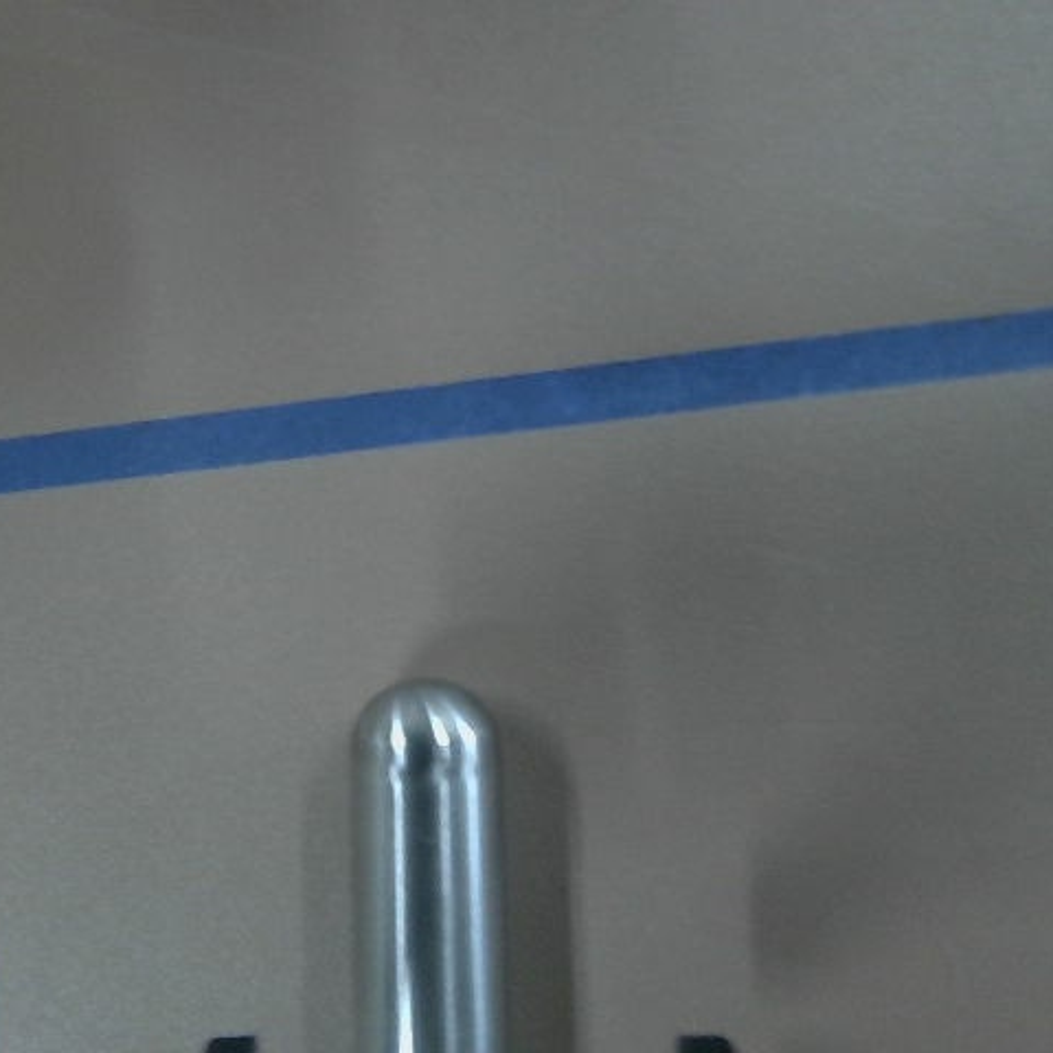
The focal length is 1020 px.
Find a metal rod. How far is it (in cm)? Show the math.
Pixel: (426, 744)
Endpoints: (359, 867), (499, 866)
Apparent size = √((499 - 359)² + (867 - 866)²) = 140 px
True size ≈ 2.3 cm
Distance from the camera = focal length · true size / apparent size = 1020 · 2.3 / 140 = 16.8 cm
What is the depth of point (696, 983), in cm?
17.0
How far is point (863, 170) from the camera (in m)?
0.17
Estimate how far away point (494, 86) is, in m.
0.18
